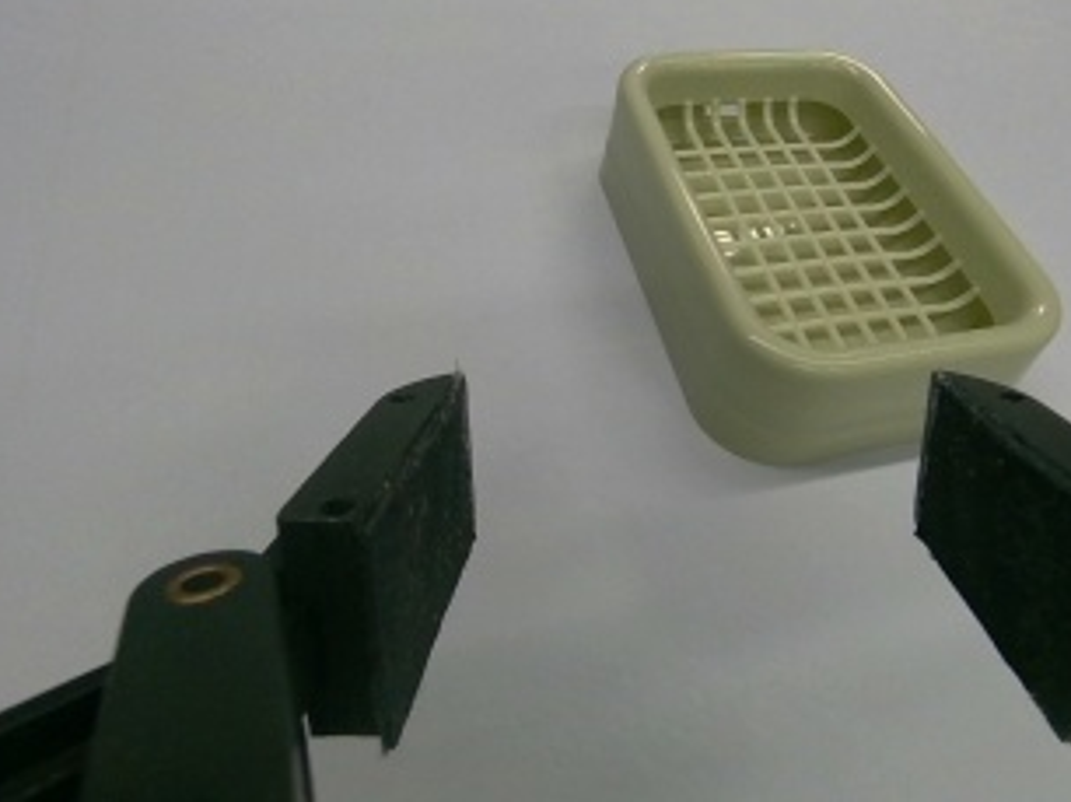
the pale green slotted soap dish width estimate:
4 inches.
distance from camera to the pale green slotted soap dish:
8 inches.
